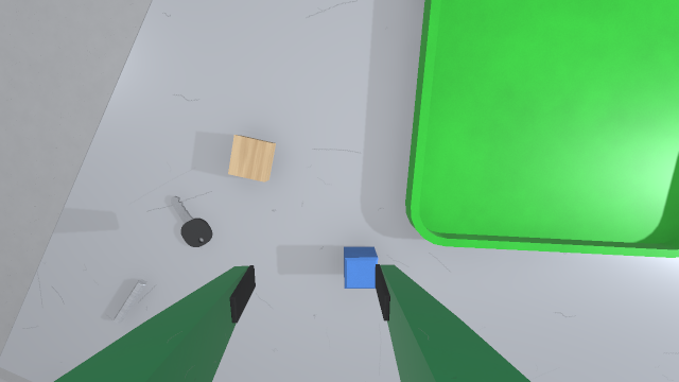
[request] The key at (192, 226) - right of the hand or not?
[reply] no
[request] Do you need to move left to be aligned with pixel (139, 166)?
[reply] yes
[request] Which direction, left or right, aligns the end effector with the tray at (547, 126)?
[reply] right
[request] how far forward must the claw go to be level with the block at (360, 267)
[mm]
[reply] 51mm
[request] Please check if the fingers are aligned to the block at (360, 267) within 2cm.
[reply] no
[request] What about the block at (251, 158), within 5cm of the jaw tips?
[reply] no
